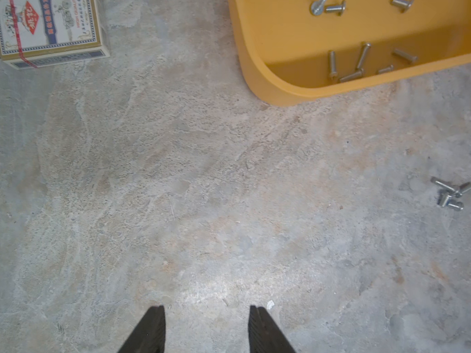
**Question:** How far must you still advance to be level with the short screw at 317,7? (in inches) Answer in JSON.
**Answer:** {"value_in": 7.7}

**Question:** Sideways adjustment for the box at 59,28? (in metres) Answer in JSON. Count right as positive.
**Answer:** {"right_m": -0.127}

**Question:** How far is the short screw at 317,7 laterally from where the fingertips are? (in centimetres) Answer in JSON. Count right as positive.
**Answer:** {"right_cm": 10.0}

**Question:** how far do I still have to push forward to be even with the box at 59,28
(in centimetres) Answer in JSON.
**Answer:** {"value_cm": 16.8}

